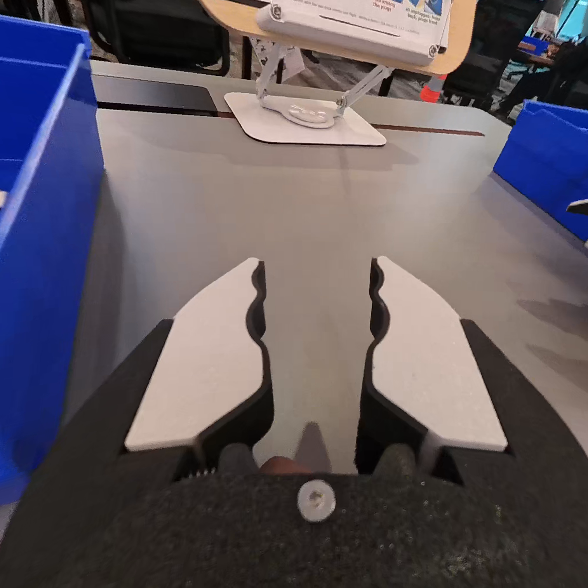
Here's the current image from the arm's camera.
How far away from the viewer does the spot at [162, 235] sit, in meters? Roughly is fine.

The scene depth at the spot at [162, 235] is 0.26 m.

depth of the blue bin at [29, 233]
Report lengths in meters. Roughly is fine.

The blue bin at [29, 233] has a depth from the camera of 0.12 m.

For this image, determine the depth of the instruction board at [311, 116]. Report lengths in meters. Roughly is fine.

The instruction board at [311, 116] lies at roughly 0.47 m from the camera.

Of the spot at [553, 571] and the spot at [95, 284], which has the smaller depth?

Depth-wise, of the spot at [553, 571] and the spot at [95, 284], the nearer is the spot at [553, 571].

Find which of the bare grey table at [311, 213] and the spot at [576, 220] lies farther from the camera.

Between the bare grey table at [311, 213] and the spot at [576, 220], the more distant from the lens is the spot at [576, 220].

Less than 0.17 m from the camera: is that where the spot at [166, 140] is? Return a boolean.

False

